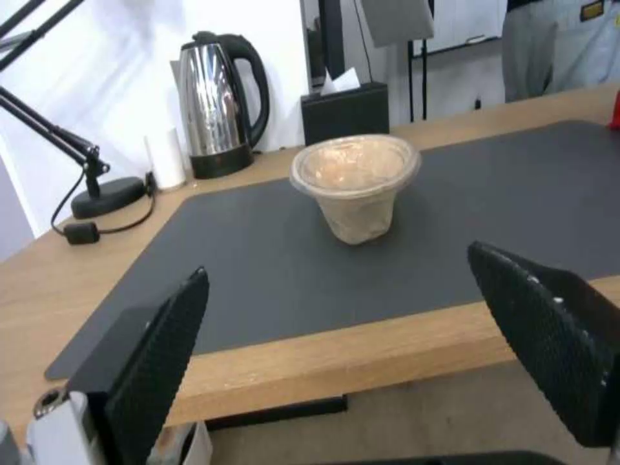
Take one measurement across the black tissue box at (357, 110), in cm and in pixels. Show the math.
Actual size ≈ 19.5 cm
Endpoints: (303, 119), (387, 106)
Size in pixels = √((387 − 303)² + (119 − 106)²) = 85 px
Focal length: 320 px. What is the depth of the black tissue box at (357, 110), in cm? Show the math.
Distance = focal length × actual size ÷ size in pixels = 320 × 19.5 ÷ 85 = 73.4 cm
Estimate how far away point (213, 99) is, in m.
0.677
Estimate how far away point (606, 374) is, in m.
0.067
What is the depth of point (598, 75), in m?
0.979
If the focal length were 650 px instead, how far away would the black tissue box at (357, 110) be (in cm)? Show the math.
Distance = focal length × actual size ÷ size in pixels = 650 × 19.5 ÷ 85 = 149.1 cm
